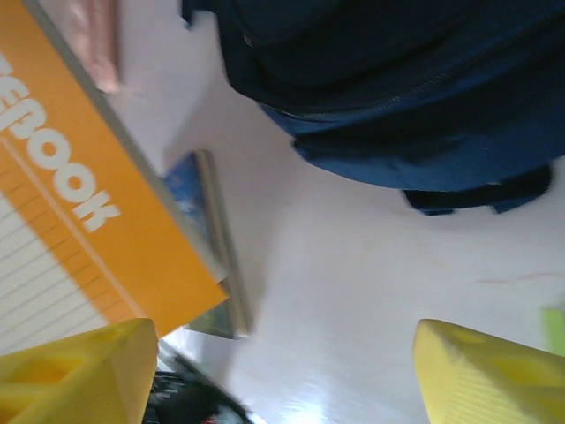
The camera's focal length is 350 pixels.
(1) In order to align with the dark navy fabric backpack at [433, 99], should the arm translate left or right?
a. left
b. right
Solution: b.
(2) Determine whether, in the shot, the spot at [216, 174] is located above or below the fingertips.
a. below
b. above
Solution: b.
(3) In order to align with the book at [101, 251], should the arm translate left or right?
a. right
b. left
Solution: b.
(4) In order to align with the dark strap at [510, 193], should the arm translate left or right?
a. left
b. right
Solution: b.
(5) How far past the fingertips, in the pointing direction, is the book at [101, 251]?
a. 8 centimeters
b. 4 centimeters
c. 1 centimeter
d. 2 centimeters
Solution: a.
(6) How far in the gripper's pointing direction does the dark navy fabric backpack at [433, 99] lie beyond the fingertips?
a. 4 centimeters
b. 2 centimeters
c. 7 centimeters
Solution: c.
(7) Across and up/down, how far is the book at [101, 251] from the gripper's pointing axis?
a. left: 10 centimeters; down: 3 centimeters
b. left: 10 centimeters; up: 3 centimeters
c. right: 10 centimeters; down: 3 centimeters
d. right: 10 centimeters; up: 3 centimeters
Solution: a.
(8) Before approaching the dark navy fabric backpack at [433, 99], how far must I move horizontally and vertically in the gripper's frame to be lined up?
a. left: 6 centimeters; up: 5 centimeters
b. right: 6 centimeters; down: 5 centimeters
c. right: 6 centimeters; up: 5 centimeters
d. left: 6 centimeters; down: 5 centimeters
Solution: c.
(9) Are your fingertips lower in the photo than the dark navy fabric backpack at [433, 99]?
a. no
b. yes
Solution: b.
